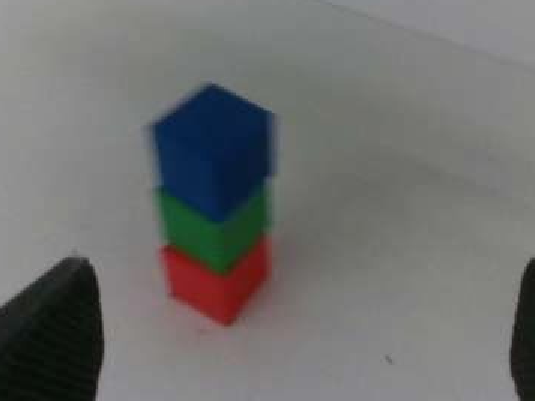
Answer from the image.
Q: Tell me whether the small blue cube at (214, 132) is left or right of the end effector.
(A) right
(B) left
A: B
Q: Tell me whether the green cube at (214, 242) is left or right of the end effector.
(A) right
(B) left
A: B
